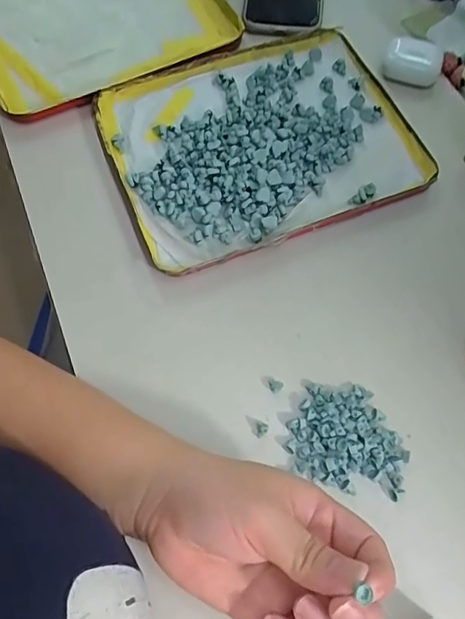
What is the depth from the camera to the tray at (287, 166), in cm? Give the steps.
Opposite edges: (125, 195), (396, 103)
Real size across the line of sight ~ 24.5 cm
Size in the image = sqrt((396 - 125)**2 + (195 - 103)**2) = 286 px
Focal length ~ 490 px
Distance from the camera = focal length * real size / size in the image = 490 * 24.5 / 286 = 42.0 cm
